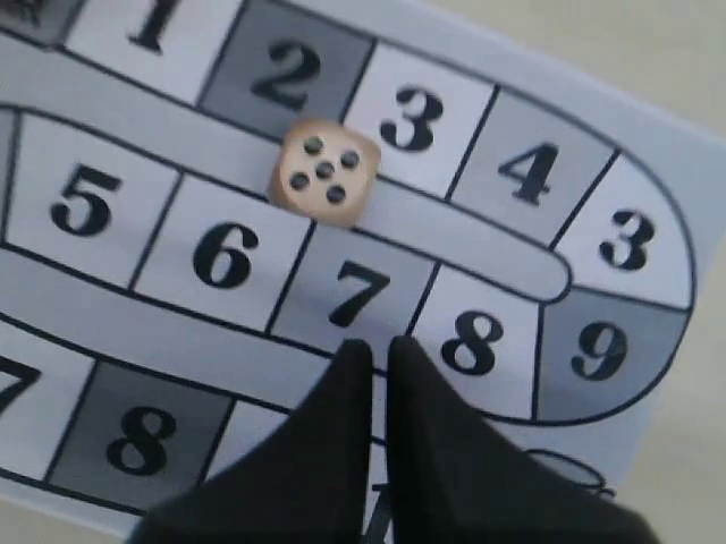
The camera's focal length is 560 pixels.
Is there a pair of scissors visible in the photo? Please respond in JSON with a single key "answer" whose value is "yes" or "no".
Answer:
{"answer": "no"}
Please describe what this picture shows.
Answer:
The picture shows a tan die resting on a white and grey board printed with a winding track of numbered spaces, with dark gripper fingers at the bottom edge.
Which lies at the greater depth: the spot at <315, 156> or the spot at <556, 91>? Tell me briefly.
Answer:
The spot at <556, 91> is further.
How far do you reckon the spot at <315, 156> is from the board at <101, 285>? Tell me briefly.
Answer:
Estimated: 8.4 centimetres.
How far into the scene is the board at <101, 285>, counting from the camera? Tell me briefly.
Answer:
18.4 centimetres from the camera.
Who's farther from the camera here, the die at <323, 170> or the spot at <640, 382>? Tell me briefly.
Answer:
The more distant is the spot at <640, 382>.
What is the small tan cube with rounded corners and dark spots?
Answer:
A six-sided die
